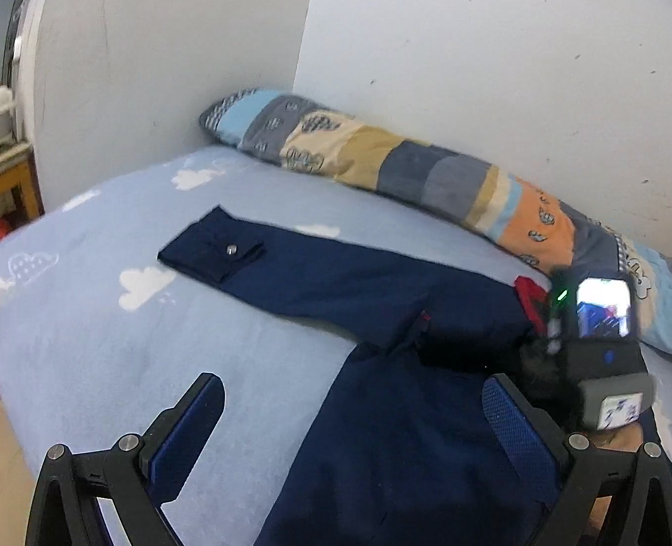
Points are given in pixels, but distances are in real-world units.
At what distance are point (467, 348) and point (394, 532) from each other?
214 mm

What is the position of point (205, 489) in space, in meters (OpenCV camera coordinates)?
(-0.109, 0.171, 0.185)

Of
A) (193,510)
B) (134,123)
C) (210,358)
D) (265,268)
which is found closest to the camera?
(193,510)

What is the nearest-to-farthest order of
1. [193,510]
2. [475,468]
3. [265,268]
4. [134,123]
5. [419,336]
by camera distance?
[193,510] < [475,468] < [419,336] < [265,268] < [134,123]

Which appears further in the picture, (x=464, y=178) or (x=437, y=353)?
(x=464, y=178)

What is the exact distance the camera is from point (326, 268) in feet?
1.474

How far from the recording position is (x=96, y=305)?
309mm

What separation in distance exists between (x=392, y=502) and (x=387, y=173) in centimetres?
64.8

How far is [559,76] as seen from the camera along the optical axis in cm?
71.9

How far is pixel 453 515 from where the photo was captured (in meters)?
0.191

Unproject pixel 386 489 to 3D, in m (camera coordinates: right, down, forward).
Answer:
(0.040, 0.180, 0.207)

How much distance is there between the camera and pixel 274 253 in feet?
1.502

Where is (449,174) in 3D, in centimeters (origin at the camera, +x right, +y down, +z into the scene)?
(25.3, -22.6, 63.6)

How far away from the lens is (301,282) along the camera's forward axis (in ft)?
1.347

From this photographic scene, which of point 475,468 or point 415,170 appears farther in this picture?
point 415,170

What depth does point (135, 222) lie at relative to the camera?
0.473 meters

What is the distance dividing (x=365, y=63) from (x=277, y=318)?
114.0cm

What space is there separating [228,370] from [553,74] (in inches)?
50.81

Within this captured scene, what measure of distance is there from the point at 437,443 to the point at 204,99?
1052mm

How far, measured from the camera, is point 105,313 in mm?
305

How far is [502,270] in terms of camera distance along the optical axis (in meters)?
0.556

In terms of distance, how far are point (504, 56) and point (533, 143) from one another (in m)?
0.354

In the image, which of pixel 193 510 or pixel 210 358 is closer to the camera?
pixel 193 510
